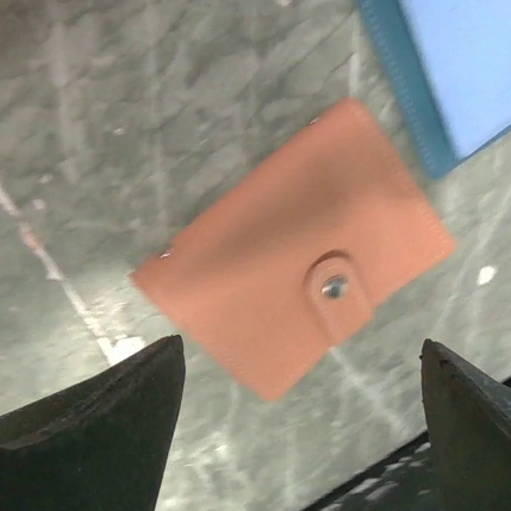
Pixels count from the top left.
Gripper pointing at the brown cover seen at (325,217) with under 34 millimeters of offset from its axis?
yes

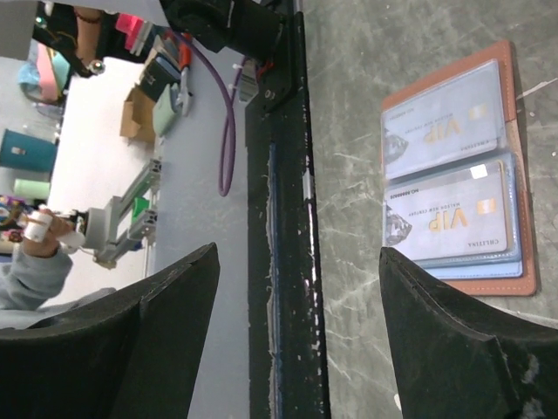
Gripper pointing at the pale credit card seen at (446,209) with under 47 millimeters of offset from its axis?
no

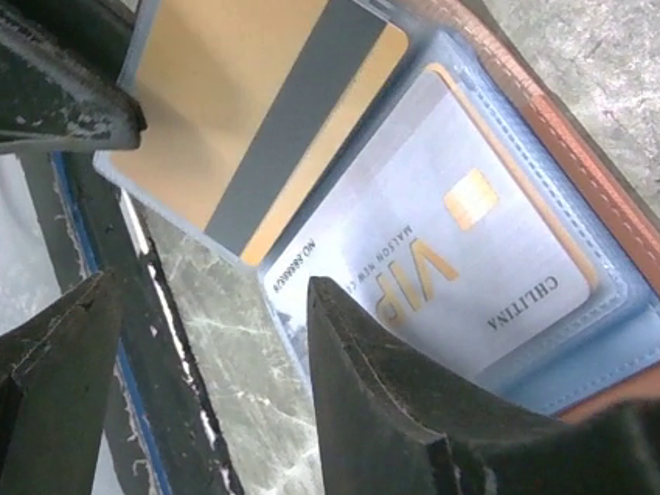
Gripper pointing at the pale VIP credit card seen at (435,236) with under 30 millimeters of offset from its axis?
no

